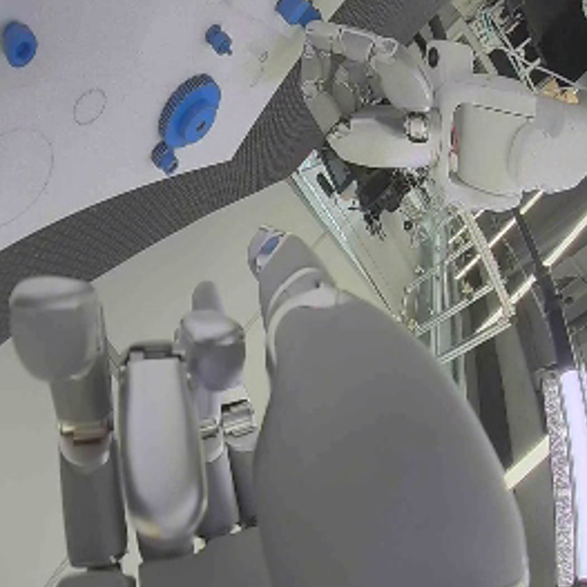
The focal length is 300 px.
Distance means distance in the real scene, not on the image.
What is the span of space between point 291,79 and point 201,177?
0.548 feet

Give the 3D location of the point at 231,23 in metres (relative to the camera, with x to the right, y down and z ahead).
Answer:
(-0.049, -0.177, 0.210)

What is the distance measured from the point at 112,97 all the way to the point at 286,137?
0.422 meters

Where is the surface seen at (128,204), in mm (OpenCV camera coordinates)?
(-182, -84, 304)

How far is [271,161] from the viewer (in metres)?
0.620

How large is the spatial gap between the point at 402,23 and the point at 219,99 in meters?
0.410

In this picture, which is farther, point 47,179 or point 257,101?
point 257,101

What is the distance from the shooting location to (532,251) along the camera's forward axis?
1.979 feet

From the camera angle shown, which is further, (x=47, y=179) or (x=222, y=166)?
(x=222, y=166)

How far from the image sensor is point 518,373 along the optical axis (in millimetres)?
1960

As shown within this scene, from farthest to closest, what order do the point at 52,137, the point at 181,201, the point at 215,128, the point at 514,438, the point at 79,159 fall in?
the point at 514,438 → the point at 181,201 → the point at 215,128 → the point at 79,159 → the point at 52,137

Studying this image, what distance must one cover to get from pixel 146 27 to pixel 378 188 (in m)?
1.818

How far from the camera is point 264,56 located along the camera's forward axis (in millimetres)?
285

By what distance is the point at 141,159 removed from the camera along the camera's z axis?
0.861 ft

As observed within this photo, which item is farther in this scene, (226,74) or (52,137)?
(226,74)

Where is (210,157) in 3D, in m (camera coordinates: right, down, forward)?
(-0.108, -0.146, 0.380)

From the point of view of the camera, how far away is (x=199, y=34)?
0.646 ft

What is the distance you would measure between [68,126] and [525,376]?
8.845ft

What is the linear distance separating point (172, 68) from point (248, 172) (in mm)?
365

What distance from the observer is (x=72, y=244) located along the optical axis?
26.0cm

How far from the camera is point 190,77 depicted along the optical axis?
0.754ft

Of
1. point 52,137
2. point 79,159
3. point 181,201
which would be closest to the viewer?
point 52,137

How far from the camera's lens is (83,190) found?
8.68 inches
